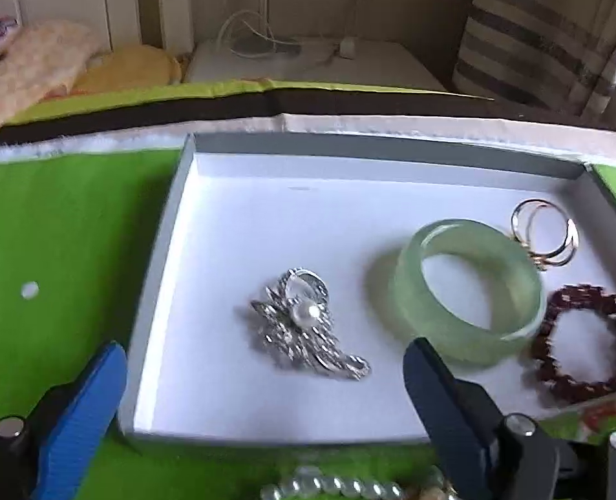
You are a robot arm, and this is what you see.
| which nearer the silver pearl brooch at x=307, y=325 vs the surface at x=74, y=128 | the silver pearl brooch at x=307, y=325 |
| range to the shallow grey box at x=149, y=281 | 0.141 metres |
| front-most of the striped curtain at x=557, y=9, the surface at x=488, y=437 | the surface at x=488, y=437 |
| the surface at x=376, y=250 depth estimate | 0.203 metres |
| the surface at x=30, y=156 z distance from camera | 0.242 metres |
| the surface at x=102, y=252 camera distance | 0.189 metres |
